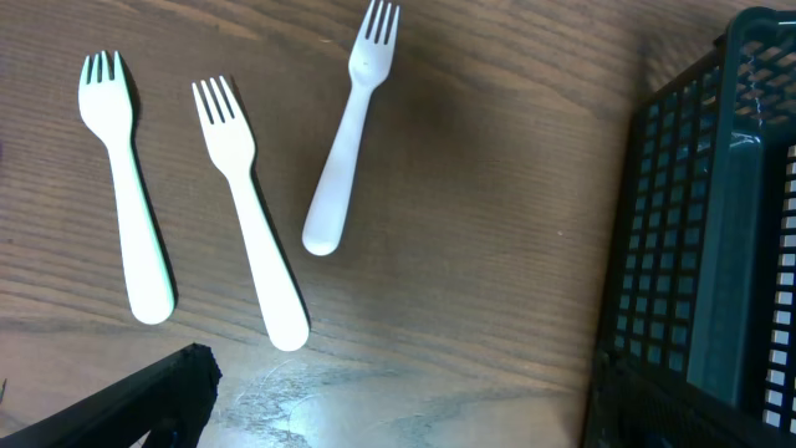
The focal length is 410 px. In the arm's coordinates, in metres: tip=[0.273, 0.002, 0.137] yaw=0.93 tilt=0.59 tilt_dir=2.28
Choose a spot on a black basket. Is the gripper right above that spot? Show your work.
Black basket: pixel (698, 324)
Spot straight below the gripper: (362, 310)
Error right in the picture ≈ 0.145 m
Error up in the picture ≈ 0.001 m
Picture right, in the arm's axes = (cos(yaw), sin(yaw)) = (cos(0.93), sin(0.93)) = (0.598, 0.802)
Picture up, in the arm's axes = (-sin(yaw), cos(yaw)) = (-0.802, 0.598)
Move = error right × picture right + error up × picture up = 0.145 × (0.598, 0.802) + 0.001 × (-0.802, 0.598) = (0.086, 0.117) m
Goal = tip + move = (0.273, 0.002) + (0.086, 0.117) = (0.359, 0.119) m
Distance to move = √(0.086² + 0.117²) = 0.145 m
Lined up (within 0.02 m)? 0.145 ≥ 0.02, so no
